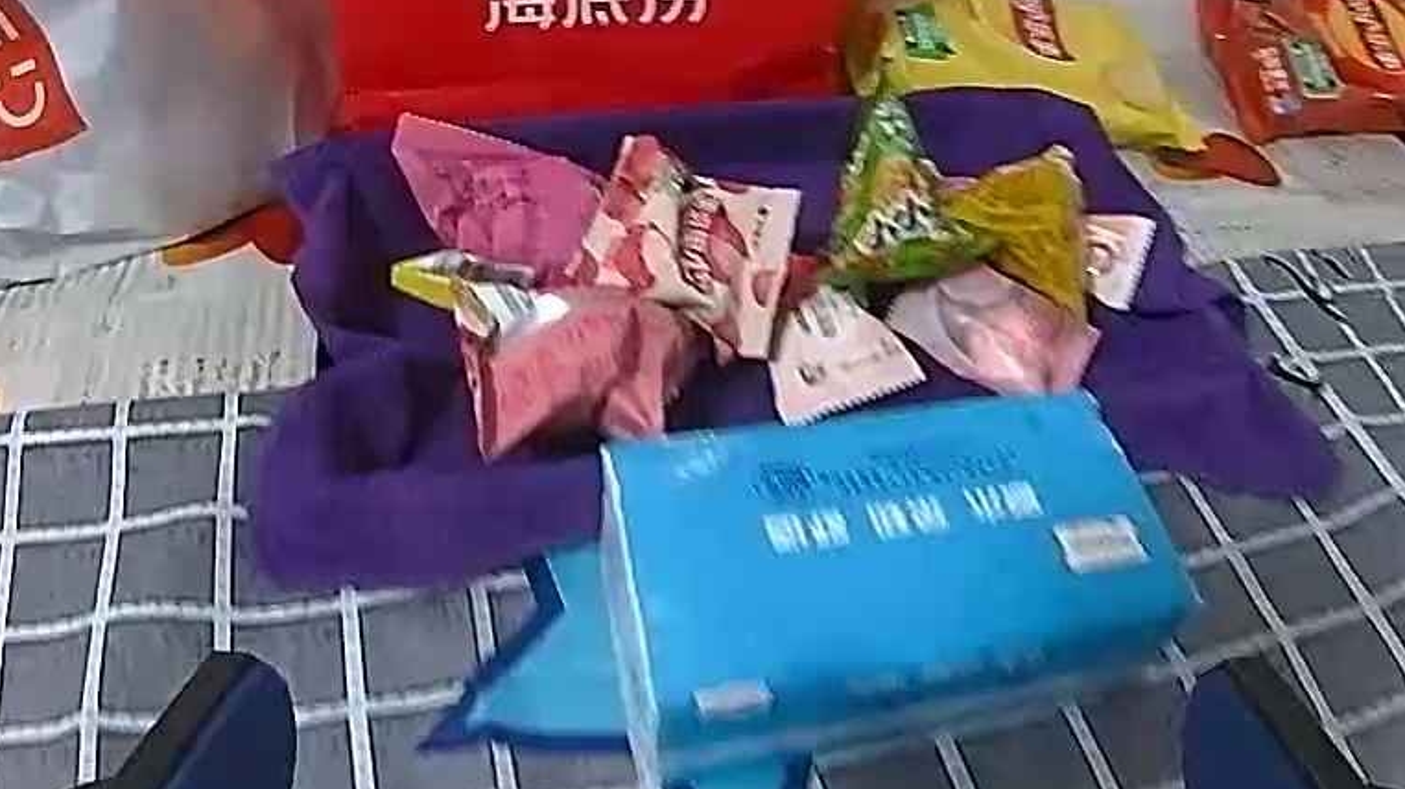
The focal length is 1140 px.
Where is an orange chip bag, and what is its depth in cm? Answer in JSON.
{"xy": [1306, 54], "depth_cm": 60.1}
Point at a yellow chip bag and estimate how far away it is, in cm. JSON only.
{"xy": [1018, 37], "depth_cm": 56.4}
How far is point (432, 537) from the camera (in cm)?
33.2
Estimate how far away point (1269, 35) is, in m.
0.605
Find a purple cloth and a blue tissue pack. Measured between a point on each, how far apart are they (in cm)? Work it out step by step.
Purple cloth: pixel (373, 480), depth ≈ 32.9 cm
Blue tissue pack: pixel (865, 579), depth ≈ 29.1 cm
Difference across the image ≈ 14.5 cm
Depth difference = 32.9 - 29.1 = 3.8 cm
Distance = √(difference across the image² + depth difference²) = √(14.5² + 3.8²) = 15.0 cm
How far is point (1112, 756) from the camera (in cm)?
31.5
